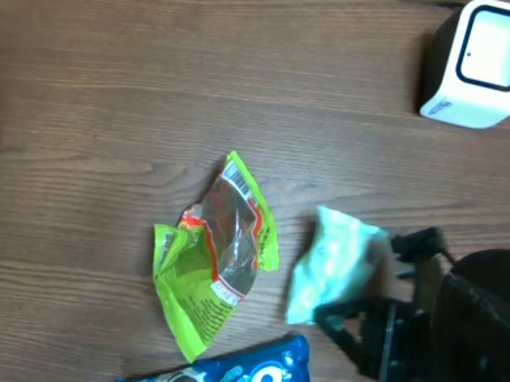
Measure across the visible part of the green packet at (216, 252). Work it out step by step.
True size ≈ 14.4 cm
Edges: (162, 304), (267, 204)
Size in pixels = √((267 − 162)² + (304 − 204)²) = 145 px
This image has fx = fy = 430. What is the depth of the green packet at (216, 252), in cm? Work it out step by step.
Distance = focal length × true size ÷ size in pixels = 430 × 14.4 ÷ 145 = 42.7 cm
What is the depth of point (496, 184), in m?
0.499
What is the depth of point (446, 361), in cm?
7.3
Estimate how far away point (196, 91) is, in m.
0.508
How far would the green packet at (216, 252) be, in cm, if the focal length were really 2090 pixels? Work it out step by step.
Distance = focal length × true size ÷ size in pixels = 2090 × 14.4 ÷ 145 = 207.6 cm
